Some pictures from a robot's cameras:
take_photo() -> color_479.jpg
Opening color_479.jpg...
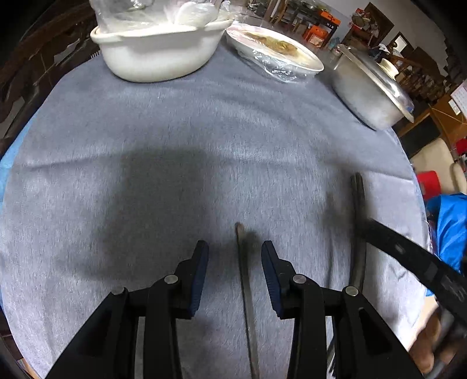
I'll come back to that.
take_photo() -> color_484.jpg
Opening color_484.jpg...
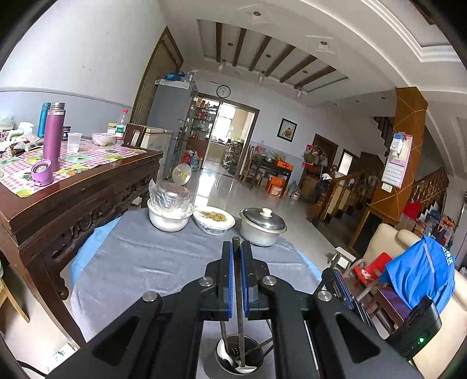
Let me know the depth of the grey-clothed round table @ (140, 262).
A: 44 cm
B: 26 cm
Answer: A
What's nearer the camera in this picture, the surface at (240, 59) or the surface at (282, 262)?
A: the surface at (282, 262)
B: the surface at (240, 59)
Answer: A
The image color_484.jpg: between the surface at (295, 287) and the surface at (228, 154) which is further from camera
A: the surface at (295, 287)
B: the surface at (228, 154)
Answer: B
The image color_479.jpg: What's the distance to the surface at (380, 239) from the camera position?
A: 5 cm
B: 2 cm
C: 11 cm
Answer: C
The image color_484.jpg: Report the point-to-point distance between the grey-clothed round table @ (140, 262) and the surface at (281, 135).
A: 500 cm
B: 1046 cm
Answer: A
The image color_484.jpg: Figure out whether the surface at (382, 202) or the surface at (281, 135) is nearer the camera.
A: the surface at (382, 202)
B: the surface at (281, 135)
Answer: A
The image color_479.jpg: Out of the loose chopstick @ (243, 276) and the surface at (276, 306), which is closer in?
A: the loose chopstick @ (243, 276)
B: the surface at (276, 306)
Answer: B
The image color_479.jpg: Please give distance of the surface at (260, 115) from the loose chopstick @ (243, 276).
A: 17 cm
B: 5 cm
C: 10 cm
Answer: A
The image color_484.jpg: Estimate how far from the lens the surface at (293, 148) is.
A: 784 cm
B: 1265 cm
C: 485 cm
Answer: C
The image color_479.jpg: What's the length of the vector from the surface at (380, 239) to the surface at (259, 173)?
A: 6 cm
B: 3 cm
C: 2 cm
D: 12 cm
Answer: D
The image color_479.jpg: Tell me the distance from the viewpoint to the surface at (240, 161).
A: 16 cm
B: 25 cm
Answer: A
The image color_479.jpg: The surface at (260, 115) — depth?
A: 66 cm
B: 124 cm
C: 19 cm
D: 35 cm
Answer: C
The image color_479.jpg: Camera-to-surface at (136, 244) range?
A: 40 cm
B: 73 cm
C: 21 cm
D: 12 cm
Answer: D
